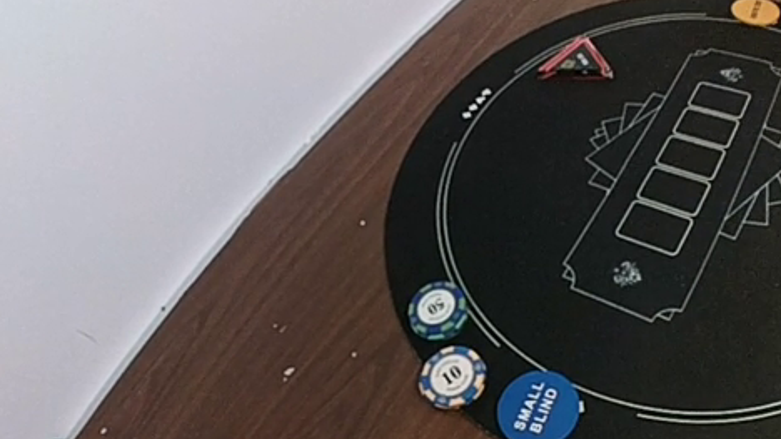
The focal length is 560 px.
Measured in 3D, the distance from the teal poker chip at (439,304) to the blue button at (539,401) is 9.7 cm.
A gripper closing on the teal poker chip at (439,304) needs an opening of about 4.1 cm.
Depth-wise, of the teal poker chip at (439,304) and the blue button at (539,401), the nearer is the blue button.
